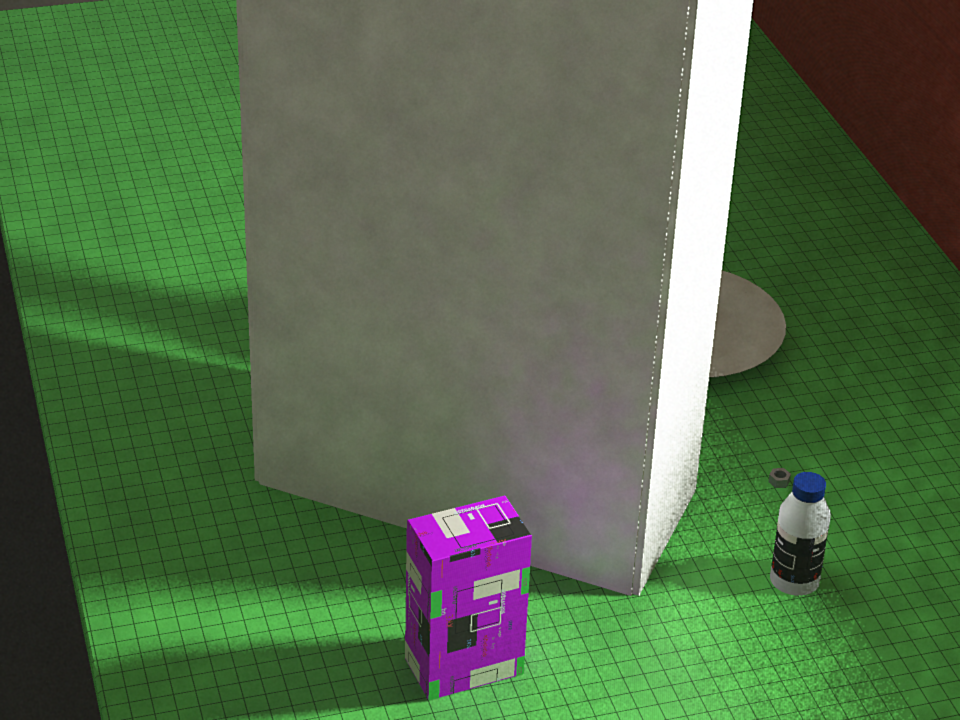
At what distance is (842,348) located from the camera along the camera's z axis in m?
2.401

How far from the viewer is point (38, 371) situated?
2.322 metres

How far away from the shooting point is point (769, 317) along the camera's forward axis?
242.0 centimetres

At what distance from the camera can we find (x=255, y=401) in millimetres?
2126

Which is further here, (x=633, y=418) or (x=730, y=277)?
(x=730, y=277)

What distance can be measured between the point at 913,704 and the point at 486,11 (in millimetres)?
731

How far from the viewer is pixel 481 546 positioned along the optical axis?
186.4cm

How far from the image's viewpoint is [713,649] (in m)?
2.011

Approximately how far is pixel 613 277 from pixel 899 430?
0.547 metres

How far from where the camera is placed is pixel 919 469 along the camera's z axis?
2.234 metres

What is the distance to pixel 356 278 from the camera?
6.512 feet

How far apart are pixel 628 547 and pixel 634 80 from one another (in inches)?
19.18

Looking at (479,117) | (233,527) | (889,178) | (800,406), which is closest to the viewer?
(479,117)

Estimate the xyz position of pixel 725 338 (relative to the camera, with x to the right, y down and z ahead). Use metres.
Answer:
(0.270, -0.024, 2.403)

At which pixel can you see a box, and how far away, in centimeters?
(466, 596), 188.9 centimeters

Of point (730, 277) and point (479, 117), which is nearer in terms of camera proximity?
point (479, 117)

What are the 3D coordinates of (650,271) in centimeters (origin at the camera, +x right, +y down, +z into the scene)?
(14.5, -7.5, 185.2)

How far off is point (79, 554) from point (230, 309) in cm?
42.7

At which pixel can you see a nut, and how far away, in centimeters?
(779, 477), 221.5 centimeters
